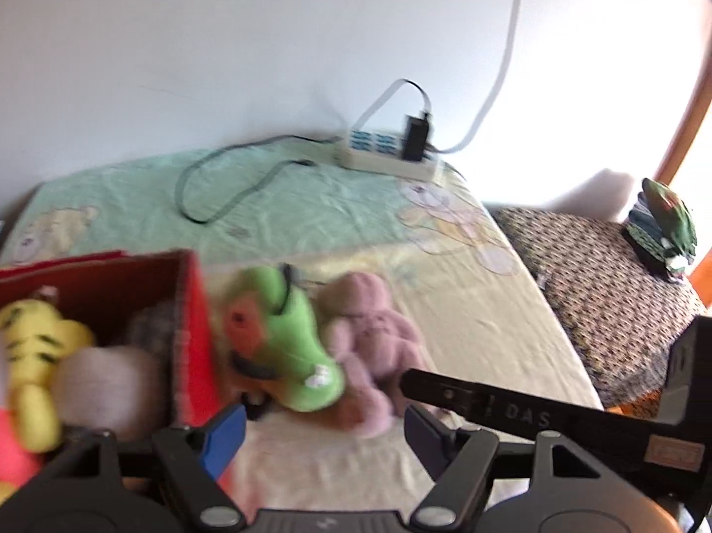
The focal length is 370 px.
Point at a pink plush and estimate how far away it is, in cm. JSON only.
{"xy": [376, 343], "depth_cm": 30.5}
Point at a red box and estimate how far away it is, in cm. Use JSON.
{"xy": [102, 288], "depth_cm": 23.2}
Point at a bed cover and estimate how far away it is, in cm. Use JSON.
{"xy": [453, 272], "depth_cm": 42.7}
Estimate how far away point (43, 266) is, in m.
0.210
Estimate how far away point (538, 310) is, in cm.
40.6
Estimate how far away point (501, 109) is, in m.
0.596
